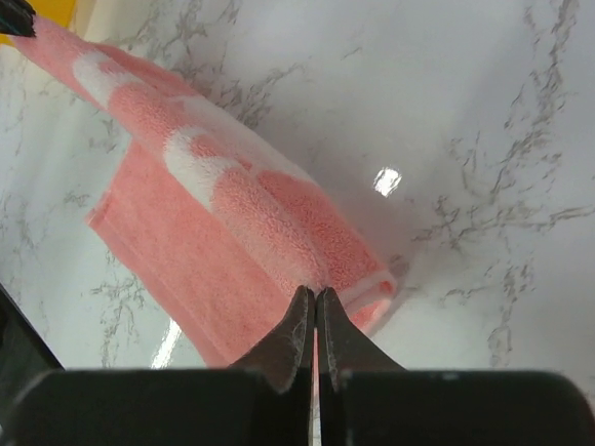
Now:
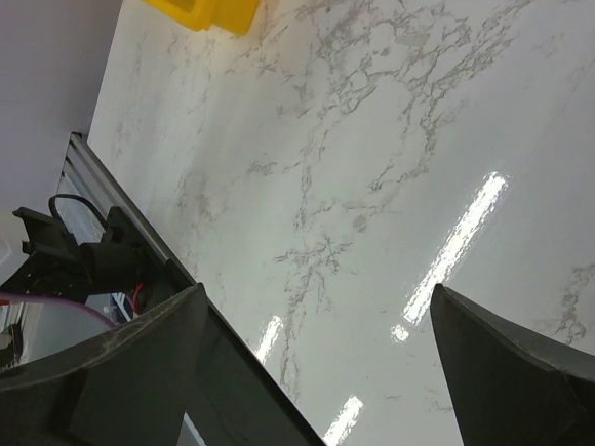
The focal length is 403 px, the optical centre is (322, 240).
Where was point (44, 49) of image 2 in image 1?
out of view
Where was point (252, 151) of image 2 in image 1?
[68, 180]
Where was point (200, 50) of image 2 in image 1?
[14, 64]
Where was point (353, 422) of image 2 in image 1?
out of view
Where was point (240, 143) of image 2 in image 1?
[56, 170]
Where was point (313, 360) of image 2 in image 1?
hidden
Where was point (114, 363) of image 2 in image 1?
on the gripper
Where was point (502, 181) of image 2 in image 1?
hidden
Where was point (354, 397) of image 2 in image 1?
hidden
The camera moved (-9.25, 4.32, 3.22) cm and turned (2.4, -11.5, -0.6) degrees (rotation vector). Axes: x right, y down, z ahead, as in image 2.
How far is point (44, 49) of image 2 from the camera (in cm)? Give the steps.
In image 1: out of view, so can't triangulate
Estimated depth ≈ 58.2 cm
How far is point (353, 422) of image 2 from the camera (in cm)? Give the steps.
In image 1: out of view, so can't triangulate
Estimated depth ≈ 30.9 cm
